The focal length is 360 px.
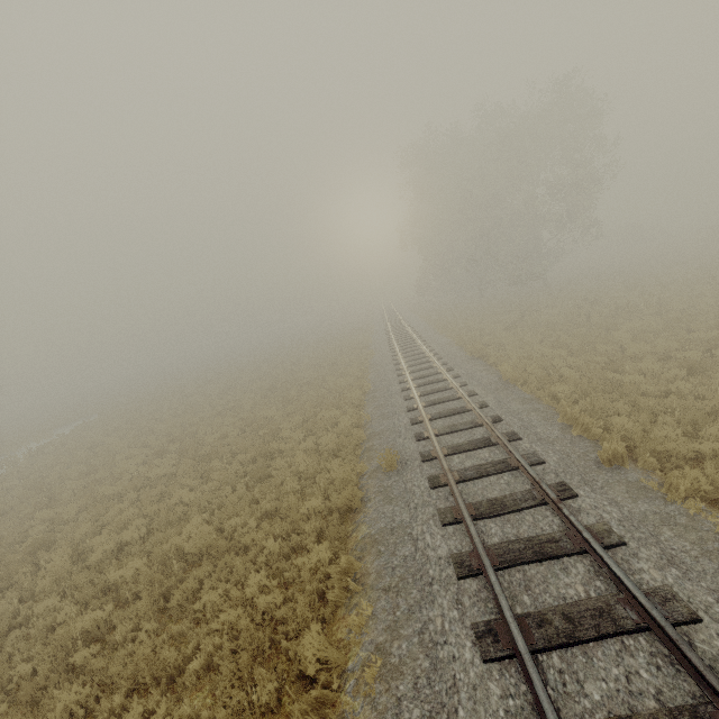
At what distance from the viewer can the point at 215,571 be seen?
322 inches

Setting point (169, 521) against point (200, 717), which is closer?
point (200, 717)

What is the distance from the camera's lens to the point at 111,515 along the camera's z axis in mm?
11500

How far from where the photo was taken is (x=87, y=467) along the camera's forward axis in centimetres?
1805

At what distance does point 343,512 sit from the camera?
28.8ft

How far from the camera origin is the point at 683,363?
10.7 m

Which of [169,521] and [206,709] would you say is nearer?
[206,709]

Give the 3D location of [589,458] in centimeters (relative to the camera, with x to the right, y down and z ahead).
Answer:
(490, 212, 766)

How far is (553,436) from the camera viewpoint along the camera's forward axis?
8883mm

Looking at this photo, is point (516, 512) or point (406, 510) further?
point (406, 510)

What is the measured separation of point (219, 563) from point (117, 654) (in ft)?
6.74

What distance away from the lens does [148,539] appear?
32.7ft

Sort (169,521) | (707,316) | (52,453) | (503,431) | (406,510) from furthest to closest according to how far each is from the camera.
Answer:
(52,453) → (707,316) → (169,521) → (503,431) → (406,510)

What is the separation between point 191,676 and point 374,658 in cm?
323

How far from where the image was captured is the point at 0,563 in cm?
1102

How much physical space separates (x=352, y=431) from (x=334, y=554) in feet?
15.4

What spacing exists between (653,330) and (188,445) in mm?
20824

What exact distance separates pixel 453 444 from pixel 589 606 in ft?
16.4

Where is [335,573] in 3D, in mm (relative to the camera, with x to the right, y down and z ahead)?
(-441, 3909, 6566)

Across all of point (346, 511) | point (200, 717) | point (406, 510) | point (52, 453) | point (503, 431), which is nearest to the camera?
point (200, 717)

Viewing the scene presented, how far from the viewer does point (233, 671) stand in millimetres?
5523
